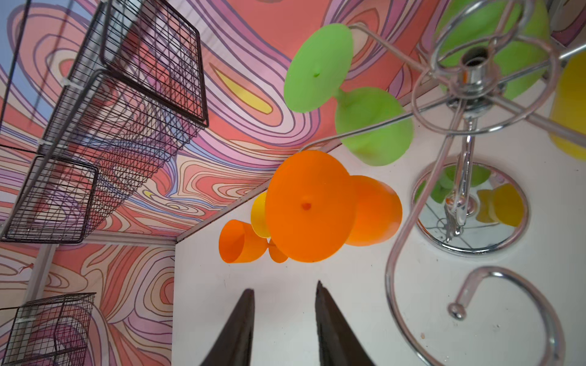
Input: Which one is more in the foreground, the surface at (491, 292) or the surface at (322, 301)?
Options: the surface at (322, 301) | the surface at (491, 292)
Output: the surface at (322, 301)
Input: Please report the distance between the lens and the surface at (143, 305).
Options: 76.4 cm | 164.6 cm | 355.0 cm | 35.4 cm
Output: 76.4 cm
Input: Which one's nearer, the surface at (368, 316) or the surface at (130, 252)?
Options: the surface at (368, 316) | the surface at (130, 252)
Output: the surface at (368, 316)
